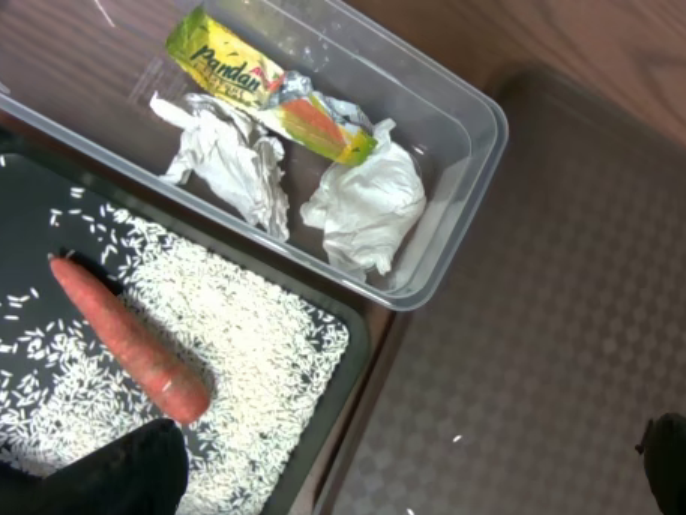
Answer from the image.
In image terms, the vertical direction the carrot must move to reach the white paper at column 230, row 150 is up.
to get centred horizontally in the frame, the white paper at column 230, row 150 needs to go right.
